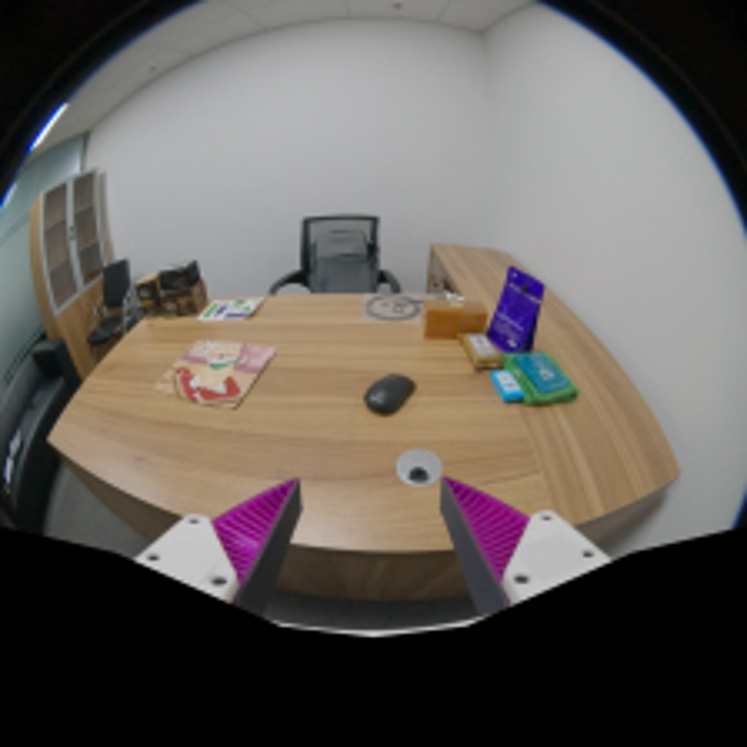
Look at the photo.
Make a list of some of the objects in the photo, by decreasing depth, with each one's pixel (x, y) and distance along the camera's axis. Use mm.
black office chair: [338, 255], 1376 mm
green and white booklet: [241, 308], 835 mm
brown cardboard box: [188, 301], 779 mm
brown cardboard box: [441, 318], 673 mm
small yellow packet: [481, 351], 609 mm
purple package: [518, 308], 608 mm
pink illustrated booklet: [211, 371], 585 mm
green plastic packet: [518, 365], 578 mm
small blue packet: [538, 368], 561 mm
small blue packet: [508, 388], 530 mm
black computer mouse: [385, 395], 502 mm

